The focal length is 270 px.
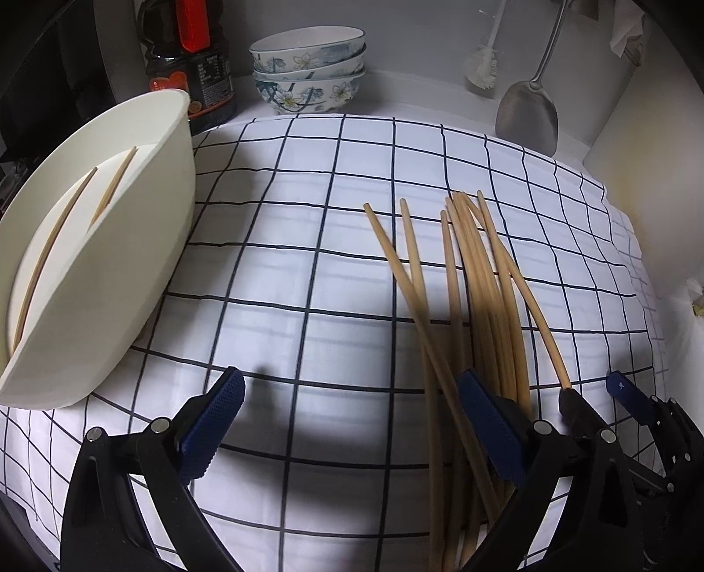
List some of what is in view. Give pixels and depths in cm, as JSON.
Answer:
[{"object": "white tub", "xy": [145, 247], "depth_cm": 10.2}]

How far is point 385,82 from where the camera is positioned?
0.889ft

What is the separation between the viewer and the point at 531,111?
0.657 feet

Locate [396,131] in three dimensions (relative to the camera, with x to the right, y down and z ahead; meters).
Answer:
(0.041, -0.148, 0.213)

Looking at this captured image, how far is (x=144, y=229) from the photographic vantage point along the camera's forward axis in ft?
0.32

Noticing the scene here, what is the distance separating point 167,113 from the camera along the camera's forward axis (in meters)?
0.15

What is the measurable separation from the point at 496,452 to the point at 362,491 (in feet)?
0.23

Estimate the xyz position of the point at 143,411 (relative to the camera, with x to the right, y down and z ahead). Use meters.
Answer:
(-0.116, 0.065, 0.107)

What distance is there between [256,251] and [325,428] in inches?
4.36

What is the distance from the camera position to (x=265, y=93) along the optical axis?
20.3 centimetres

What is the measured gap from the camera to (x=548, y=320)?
0.15 meters

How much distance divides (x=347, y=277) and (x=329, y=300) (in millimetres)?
18

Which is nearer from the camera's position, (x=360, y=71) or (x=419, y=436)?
(x=419, y=436)

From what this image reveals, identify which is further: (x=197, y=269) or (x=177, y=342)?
(x=197, y=269)

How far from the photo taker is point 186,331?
13.3cm

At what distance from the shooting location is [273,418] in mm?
117

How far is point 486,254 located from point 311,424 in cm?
15.0

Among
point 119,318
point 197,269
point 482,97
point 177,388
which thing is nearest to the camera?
point 119,318
